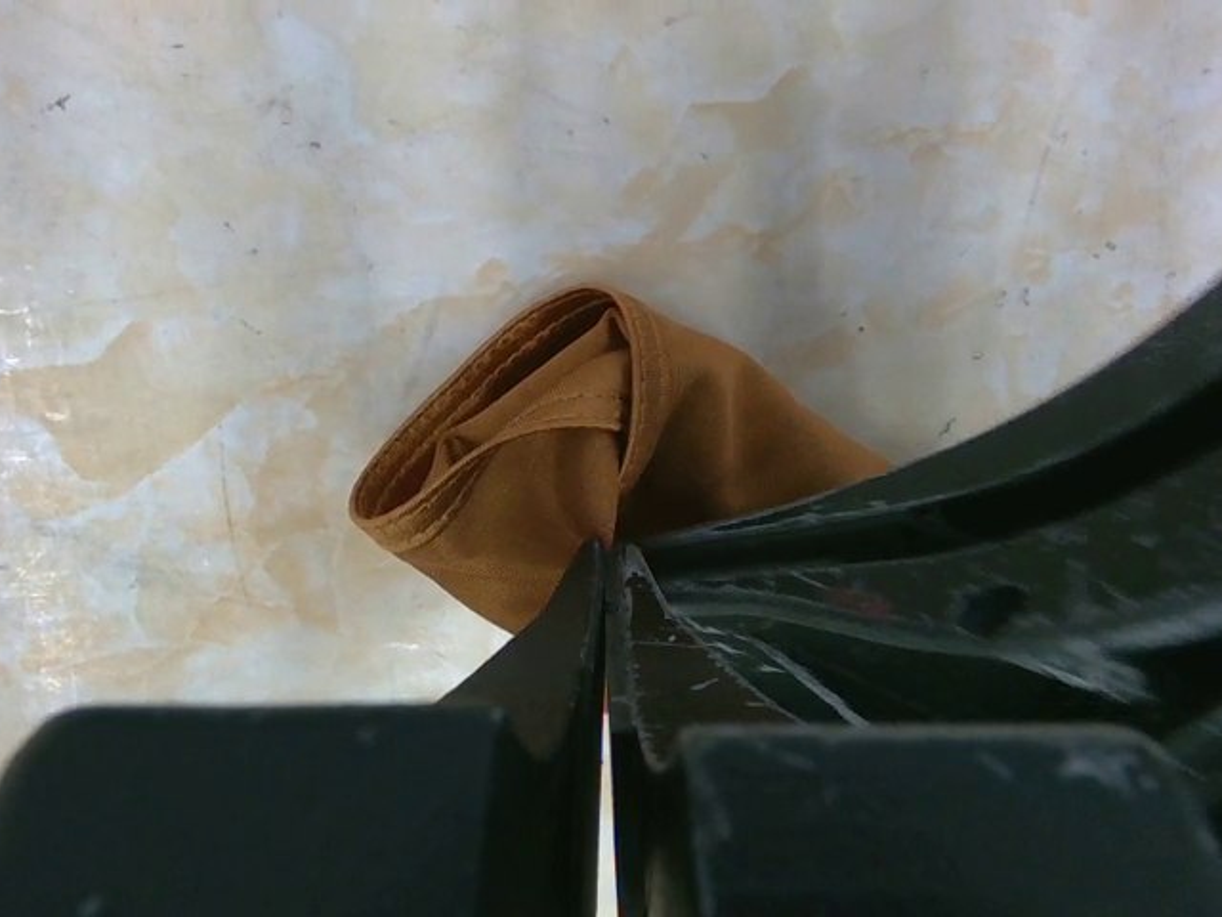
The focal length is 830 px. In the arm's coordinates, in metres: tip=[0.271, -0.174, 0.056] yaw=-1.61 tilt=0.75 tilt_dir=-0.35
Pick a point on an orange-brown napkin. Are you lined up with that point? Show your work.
Orange-brown napkin: pixel (610, 430)
Where the gripper would land if lowered vertically: (559, 513)
Gap right in the picture ≈ 0.000 m
Gap up in the picture ≈ 0.024 m
Picture right, in the arm's axes = (cos(yaw), sin(yaw)) = (cos(-1.61), sin(-1.61)) = (-0.039, -0.999)
Picture up, in the arm's axes = (-sin(yaw), cos(yaw)) = (0.999, -0.039)
Move = gap right × picture right + gap up × picture up = 0.000 × (-0.039, -0.999) + 0.024 × (0.999, -0.039) = (0.024, -0.001) m
Goal = tip + move = (0.271, -0.174) + (0.024, -0.001) = (0.295, -0.175) m
Distance to move = √(0.024² + (-0.001)²) = 0.024 m
Lined up (within 0.02 m)? 0.024 ≥ 0.02, so no
